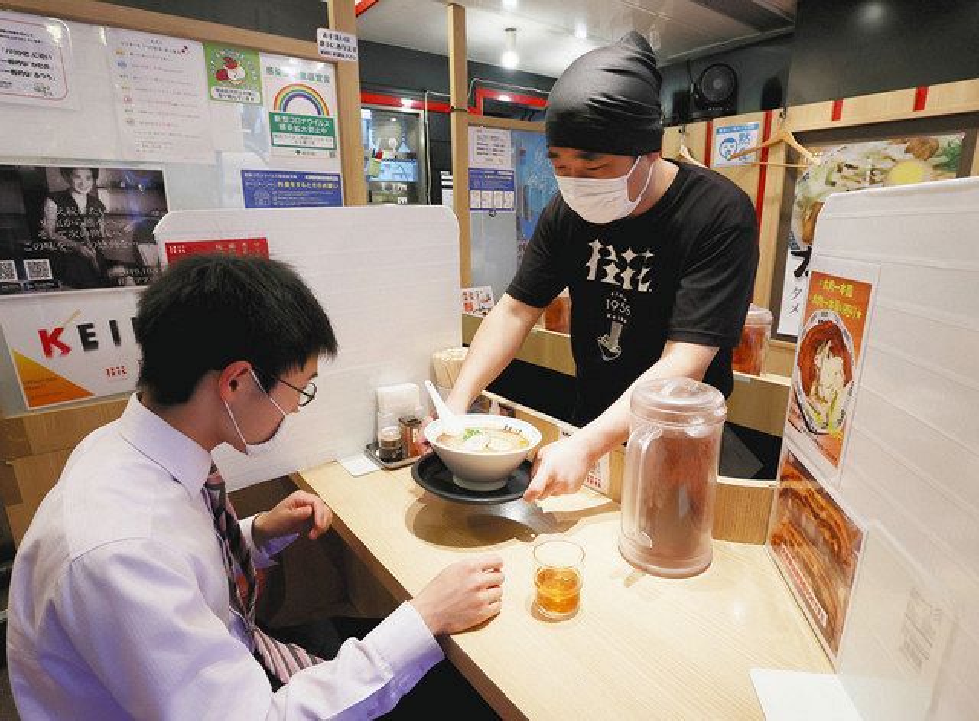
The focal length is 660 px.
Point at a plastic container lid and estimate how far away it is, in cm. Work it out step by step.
Pixel: (678, 403)
Edge pixels: (632, 398), (725, 406)
Apparent size = √((725 - 632)² + (406 - 398)²) = 93 px
Physical size ≈ 13.1 cm
Distance from the camera = focal length × physical size / apparent size = 660 × 13.1 / 93 = 93.0 cm
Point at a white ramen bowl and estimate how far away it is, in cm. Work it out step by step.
Pixel: (482, 461)
Edge pixels: (439, 456), (539, 444)
Apparent size = √((539 - 439)² + (456 - 444)²) = 101 px
Physical size ≈ 16.3 cm
Distance from the camera = focal length × physical size / apparent size = 660 × 16.3 / 101 = 106.5 cm
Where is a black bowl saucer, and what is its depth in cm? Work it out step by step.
Pixel: (459, 495)
Edge pixels: (412, 475), (525, 489)
Apparent size = √((525 - 412)² + (489 - 475)²) = 114 px
Physical size ≈ 19.6 cm
Distance from the camera = focal length × physical size / apparent size = 660 × 19.6 / 114 = 113.5 cm
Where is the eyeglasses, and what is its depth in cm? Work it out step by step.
Pixel: (302, 391)
Edge pixels: (263, 372), (314, 397)
Apparent size = √((314 - 263)² + (397 - 372)²) = 57 px
Physical size ≈ 8.1 cm
Distance from the camera = focal length × physical size / apparent size = 660 × 8.1 / 57 = 93.8 cm
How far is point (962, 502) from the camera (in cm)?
58.3
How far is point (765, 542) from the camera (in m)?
1.01
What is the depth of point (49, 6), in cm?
136.4
